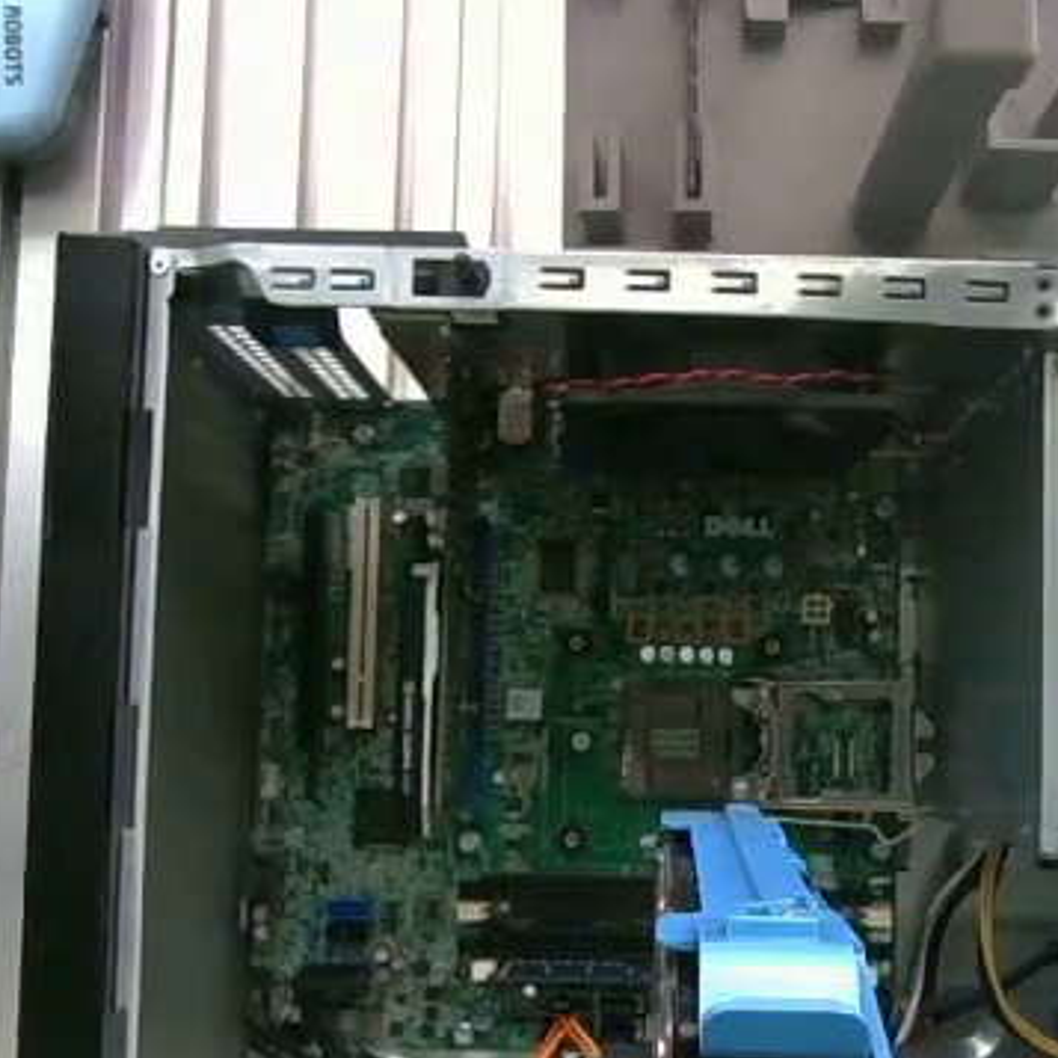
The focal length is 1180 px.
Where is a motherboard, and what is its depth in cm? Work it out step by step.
Position in the image: (531, 650)
Edges: (263, 713), (921, 739)
Size in the image = √((921 − 263)² + (739 − 713)²) = 659 px
Physical size ≈ 24.7 cm
Distance = focal length × physical size ÷ size in the image = 1180 × 24.7 ÷ 659 = 44.2 cm
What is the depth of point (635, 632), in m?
0.446
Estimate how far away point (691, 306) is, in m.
0.300
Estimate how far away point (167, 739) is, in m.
0.346
